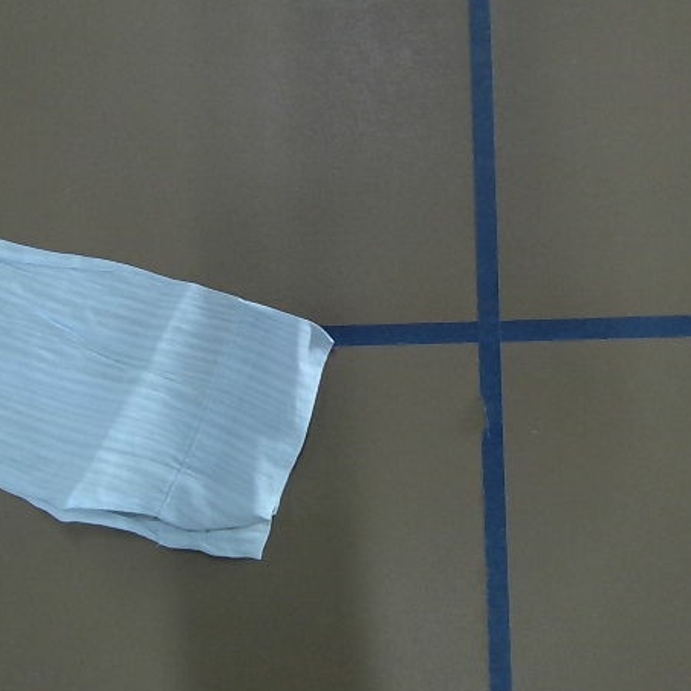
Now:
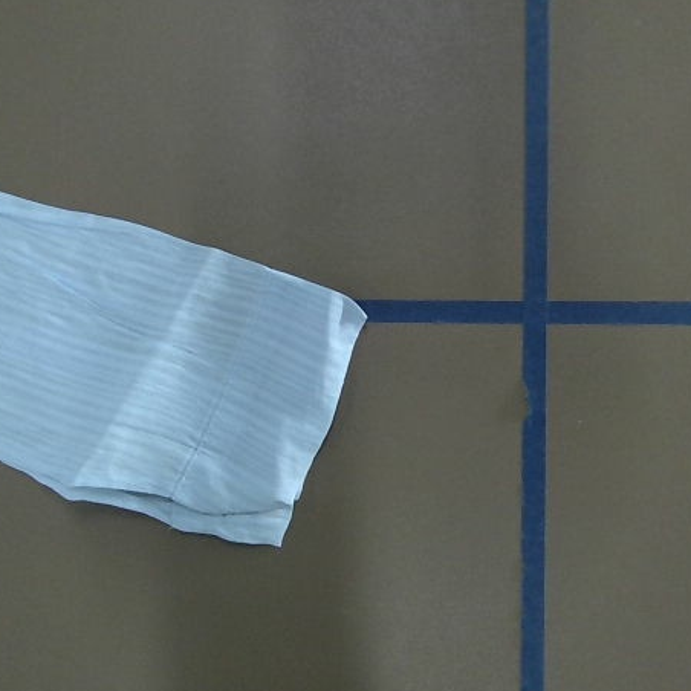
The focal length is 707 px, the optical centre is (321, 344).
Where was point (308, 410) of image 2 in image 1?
[281, 430]
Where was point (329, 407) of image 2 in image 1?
[301, 426]
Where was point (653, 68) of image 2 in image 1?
[590, 102]
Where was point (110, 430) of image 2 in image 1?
[99, 455]
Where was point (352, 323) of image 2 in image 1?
[320, 348]
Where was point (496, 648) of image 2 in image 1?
[465, 649]
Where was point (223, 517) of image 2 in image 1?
[207, 533]
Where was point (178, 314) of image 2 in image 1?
[159, 345]
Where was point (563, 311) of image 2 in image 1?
[515, 329]
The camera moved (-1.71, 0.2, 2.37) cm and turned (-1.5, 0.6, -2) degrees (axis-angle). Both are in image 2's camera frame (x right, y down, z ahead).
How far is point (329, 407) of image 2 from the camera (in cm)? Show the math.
In image 1: (301, 426)
Lens distortion: small
With the camera's turn undone = (301, 426) rotated by (1.5, -0.6, 2) degrees = (291, 406)
Parallax in x = 291 - 329 = -38 px
Pixels from centre = 291 - 321 = -30 px
Depth = (focal length · move right - pixels from centre · move ahead) / parallax = (707 · (-1.71) - (-30) · 2.37) / (-38) = (-1208.97 - (-71.1)) / (-38) = -1137.87 / (-38) = 29.9 cm
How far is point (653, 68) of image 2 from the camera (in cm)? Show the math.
In image 1: (590, 102)
Lens distortion: small
With the camera's turn undone = (590, 102) rotated by (1.5, -0.6, 2) degrees = (593, 92)
Parallax in x = 593 - 653 = -60 px
Pixels from centre = 593 - 321 = 272 px
Depth = (focal length · move right - pixels from centre · move ahead) / parallax = (707 · (-1.71) - 272 · 2.37) / (-60) = (-1208.97 - 644.64) / (-60) = -1853.61 / (-60) = 30.9 cm
